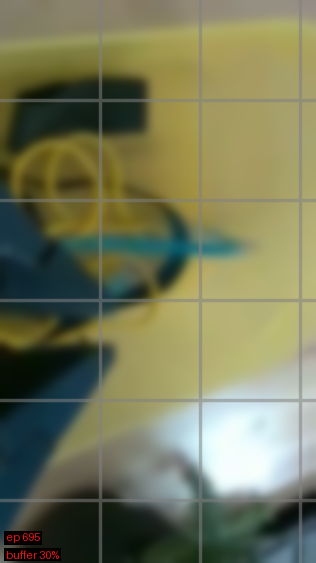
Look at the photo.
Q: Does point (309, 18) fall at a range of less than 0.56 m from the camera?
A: yes
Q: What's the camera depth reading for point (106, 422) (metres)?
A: 0.174 m
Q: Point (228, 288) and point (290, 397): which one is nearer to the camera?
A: point (228, 288)
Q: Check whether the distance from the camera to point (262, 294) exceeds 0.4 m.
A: no
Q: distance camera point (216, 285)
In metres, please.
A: 0.232 m
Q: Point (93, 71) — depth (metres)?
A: 0.185 m
